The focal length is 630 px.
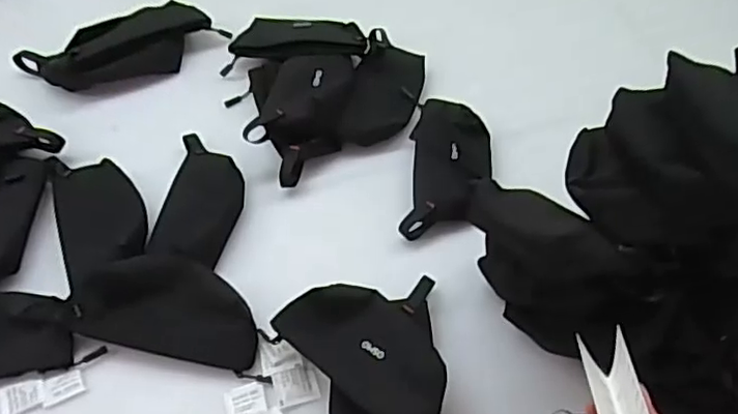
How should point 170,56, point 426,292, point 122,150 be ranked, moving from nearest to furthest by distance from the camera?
point 426,292 → point 122,150 → point 170,56

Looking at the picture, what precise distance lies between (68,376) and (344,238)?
31.8 cm

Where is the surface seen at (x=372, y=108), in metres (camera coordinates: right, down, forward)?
(0.007, -0.131, 0.852)

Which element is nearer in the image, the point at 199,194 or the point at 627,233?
the point at 627,233

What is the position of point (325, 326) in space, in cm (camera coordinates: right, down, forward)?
(-4.2, 12.0, 63.9)

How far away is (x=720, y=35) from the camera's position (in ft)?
2.654

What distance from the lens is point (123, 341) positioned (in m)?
0.688

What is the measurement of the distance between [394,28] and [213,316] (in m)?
0.522

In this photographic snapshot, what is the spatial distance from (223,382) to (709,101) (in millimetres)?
520

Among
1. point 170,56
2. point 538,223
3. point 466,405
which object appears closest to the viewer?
point 538,223

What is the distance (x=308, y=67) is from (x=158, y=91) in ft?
0.725

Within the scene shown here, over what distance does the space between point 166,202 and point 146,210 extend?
2.4 centimetres

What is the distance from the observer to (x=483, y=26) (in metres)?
0.941

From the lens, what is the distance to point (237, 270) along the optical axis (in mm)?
719

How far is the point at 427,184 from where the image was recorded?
76.2cm

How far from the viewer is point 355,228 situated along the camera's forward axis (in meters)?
0.763

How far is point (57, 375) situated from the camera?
67.2 cm

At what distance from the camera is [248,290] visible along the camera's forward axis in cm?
70.5

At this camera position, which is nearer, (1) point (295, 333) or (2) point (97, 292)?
(1) point (295, 333)

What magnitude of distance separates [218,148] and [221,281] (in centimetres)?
19.8

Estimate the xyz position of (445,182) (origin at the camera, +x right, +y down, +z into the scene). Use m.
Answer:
(0.093, -0.029, 0.759)

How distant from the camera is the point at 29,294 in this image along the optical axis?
710 millimetres

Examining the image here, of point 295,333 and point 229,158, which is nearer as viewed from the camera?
point 295,333
